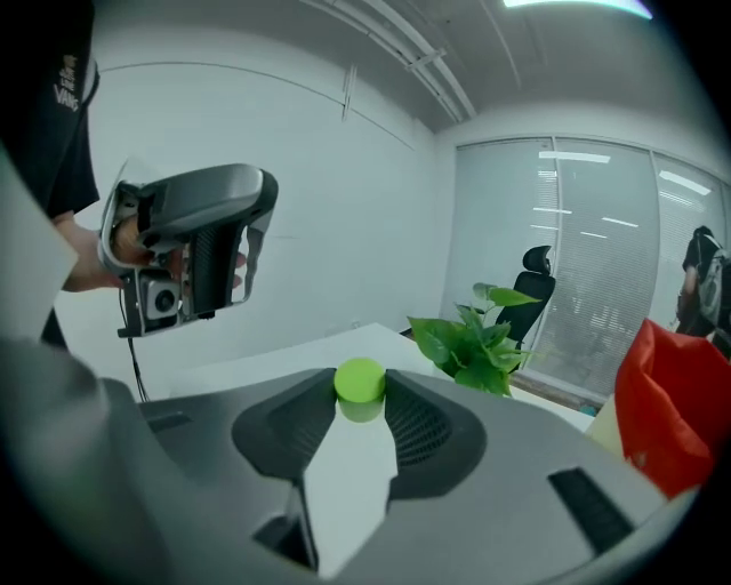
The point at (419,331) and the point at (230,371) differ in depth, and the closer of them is the point at (419,331).
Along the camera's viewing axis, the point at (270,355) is 372 mm out.
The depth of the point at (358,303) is 1436 mm.
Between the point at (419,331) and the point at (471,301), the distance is 1848 mm.
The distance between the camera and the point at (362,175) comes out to 1213 mm.
